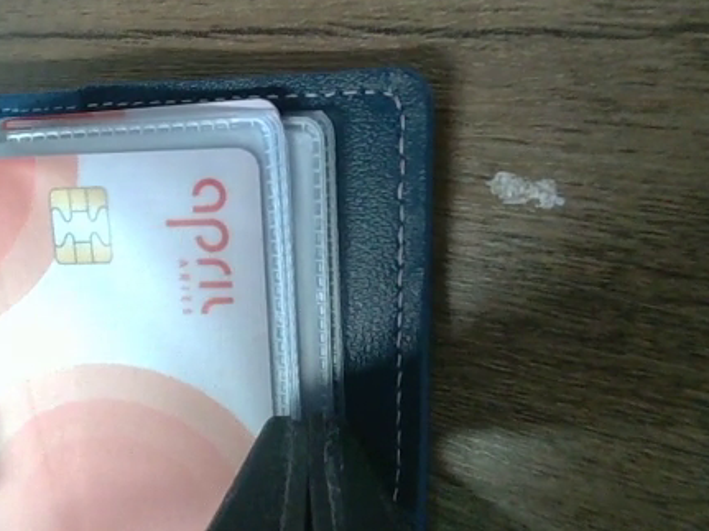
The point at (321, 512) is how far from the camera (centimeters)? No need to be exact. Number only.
7
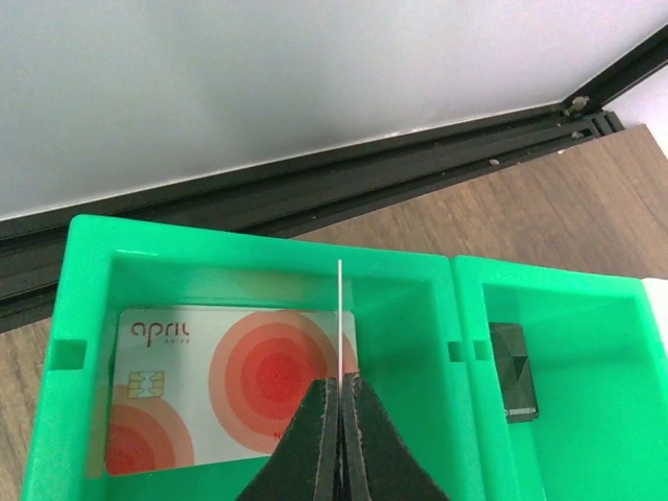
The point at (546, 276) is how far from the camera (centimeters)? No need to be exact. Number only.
17
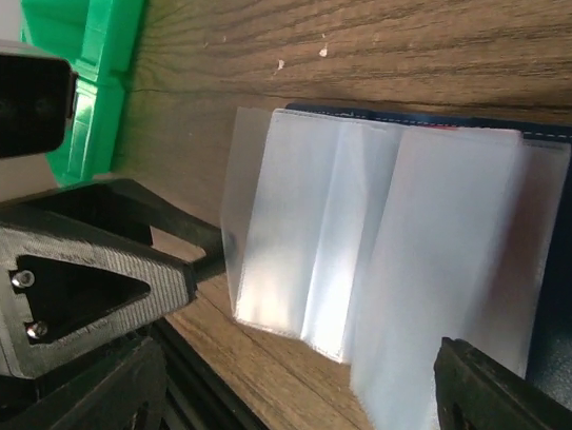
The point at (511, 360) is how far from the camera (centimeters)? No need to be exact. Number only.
12
